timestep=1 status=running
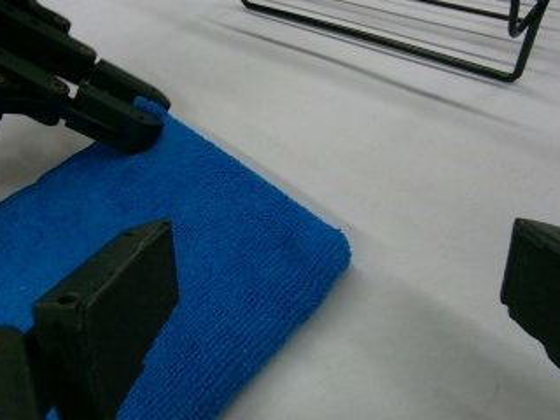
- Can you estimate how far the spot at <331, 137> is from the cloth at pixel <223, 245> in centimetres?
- 7.7 cm
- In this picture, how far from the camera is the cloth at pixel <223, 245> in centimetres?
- 15.9 cm
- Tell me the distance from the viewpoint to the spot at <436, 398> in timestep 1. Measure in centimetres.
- 11.5 cm
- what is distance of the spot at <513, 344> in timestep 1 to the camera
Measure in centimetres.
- 11.8 cm
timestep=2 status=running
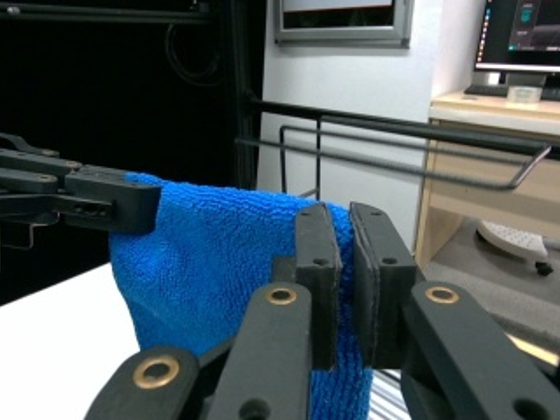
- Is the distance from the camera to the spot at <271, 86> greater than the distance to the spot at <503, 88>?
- yes
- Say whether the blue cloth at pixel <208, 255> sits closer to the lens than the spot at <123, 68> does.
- yes
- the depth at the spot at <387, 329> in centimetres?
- 7.9 cm
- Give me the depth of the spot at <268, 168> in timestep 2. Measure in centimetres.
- 196.9 cm
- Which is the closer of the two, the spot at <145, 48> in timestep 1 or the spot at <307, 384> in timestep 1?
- the spot at <307, 384> in timestep 1
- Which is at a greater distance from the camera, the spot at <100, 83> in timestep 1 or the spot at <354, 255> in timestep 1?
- the spot at <100, 83> in timestep 1
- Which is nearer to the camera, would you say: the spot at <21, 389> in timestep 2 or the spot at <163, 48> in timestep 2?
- the spot at <21, 389> in timestep 2
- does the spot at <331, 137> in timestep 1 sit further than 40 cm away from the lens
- no
